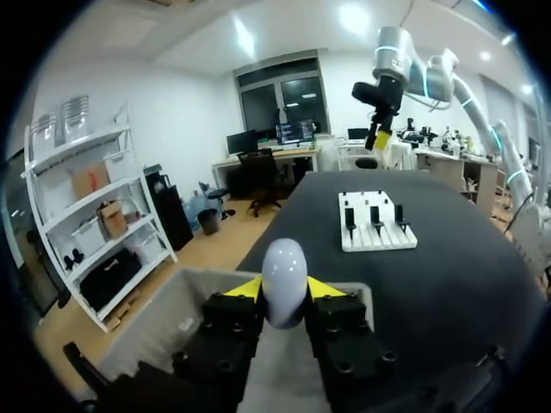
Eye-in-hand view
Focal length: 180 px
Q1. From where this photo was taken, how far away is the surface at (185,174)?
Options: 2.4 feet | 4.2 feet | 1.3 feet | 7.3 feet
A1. 7.3 feet

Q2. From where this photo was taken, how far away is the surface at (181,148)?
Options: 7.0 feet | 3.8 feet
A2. 7.0 feet

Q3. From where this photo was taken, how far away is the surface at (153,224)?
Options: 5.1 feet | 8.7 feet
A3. 5.1 feet

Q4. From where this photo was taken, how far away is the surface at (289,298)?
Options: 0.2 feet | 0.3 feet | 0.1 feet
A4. 0.3 feet

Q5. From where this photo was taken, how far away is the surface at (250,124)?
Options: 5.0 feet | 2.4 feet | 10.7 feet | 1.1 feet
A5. 10.7 feet

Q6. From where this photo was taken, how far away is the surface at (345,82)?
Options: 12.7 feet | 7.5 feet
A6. 7.5 feet

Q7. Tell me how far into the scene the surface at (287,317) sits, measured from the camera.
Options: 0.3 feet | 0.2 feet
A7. 0.3 feet

